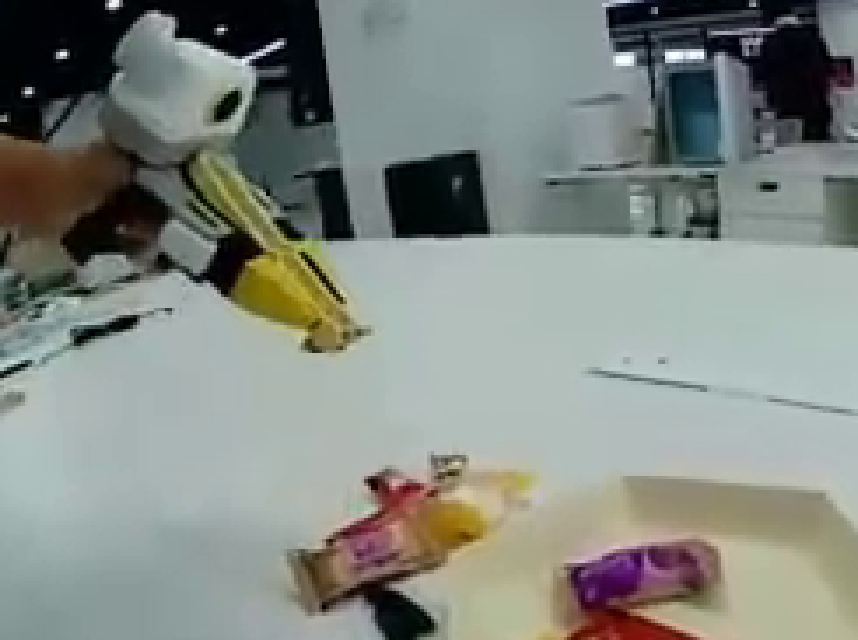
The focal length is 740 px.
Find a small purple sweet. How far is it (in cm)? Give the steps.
Location: (642, 575)
Endpoints: (567, 587), (719, 561)
Size in pixels = sqrt((719 - 567)^2 + (587 - 561)^2) = 154 px
True size: about 7.5 cm
Distance from the camera = focal length * true size / size in pixels = 740 * 7.5 / 154 = 36.0 cm
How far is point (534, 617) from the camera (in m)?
0.352
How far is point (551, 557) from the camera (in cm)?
38.2
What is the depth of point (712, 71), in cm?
223.8
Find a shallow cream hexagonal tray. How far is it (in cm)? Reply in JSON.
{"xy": [807, 603], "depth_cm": 33.3}
